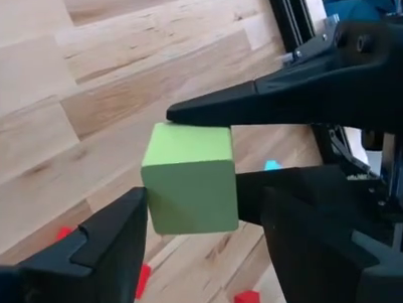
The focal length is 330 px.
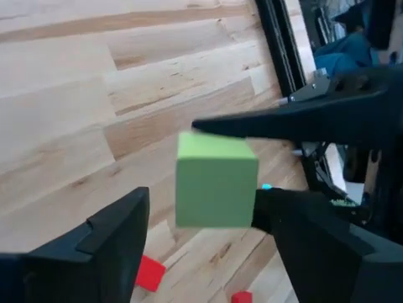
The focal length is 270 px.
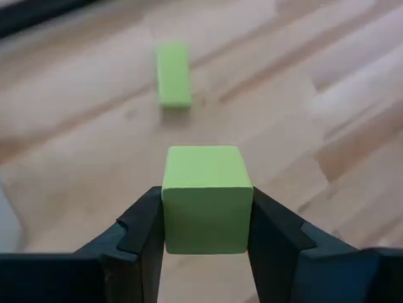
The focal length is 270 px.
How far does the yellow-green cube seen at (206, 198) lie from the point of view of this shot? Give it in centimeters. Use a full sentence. Relative to the camera, the yellow-green cube seen at (206, 198) sits at a depth of 8.9 cm.
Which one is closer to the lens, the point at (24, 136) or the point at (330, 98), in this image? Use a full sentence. Looking at the point at (24, 136) and the point at (330, 98), the camera sits closer to the point at (24, 136).
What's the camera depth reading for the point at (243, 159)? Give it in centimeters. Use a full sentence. Measured from the camera, the point at (243, 159) is 28.0 cm away.
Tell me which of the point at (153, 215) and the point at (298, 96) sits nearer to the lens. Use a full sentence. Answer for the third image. In the depth comparison of the point at (153, 215) and the point at (298, 96), the closer one is the point at (153, 215).
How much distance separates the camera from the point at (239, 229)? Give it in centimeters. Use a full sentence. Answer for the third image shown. The camera is separated from the point at (239, 229) by 9.4 cm.
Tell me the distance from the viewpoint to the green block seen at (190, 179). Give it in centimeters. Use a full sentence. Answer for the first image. The green block seen at (190, 179) lies at roughly 11.1 cm from the camera.
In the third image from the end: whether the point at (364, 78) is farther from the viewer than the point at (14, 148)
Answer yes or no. no
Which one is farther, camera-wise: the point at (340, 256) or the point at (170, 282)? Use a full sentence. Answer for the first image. Between the point at (340, 256) and the point at (170, 282), the greater distance from the camera belongs to the point at (170, 282).
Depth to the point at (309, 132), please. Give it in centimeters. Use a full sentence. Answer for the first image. Along the camera's viewing axis, the point at (309, 132) is 54.7 cm out.
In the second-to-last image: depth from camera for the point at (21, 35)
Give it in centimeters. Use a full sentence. From the lens, the point at (21, 35) is about 23.4 cm away.
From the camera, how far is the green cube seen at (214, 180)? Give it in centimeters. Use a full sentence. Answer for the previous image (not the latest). Relative to the camera, the green cube seen at (214, 180) sits at a depth of 10.9 cm.
